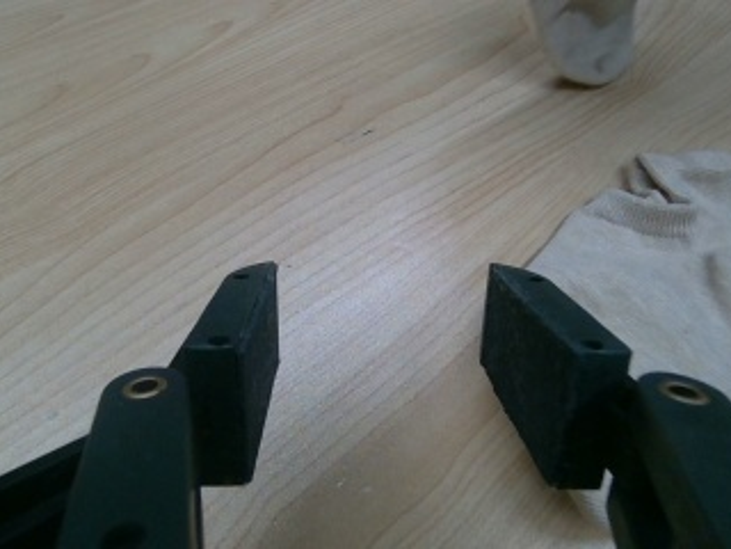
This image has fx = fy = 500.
Depth-wise, pixel x=158, y=291 or pixel x=195, y=165: which comes first?
1: pixel x=158, y=291
2: pixel x=195, y=165
=> 1
What's the depth to pixel x=718, y=117?
1: 30 inches
2: 10 inches
3: 17 inches
4: 5 inches
=> 2
I need to know if pixel x=675, y=149 is closer than 5 inches to the camera.
1: Yes
2: No
=> 2
In terms of depth, which comes first from the camera: pixel x=410, y=282 or pixel x=423, y=415?
1: pixel x=410, y=282
2: pixel x=423, y=415
=> 2
How far is pixel x=277, y=438 from where the picture was taken?
1: 3 inches
2: 6 inches
=> 2
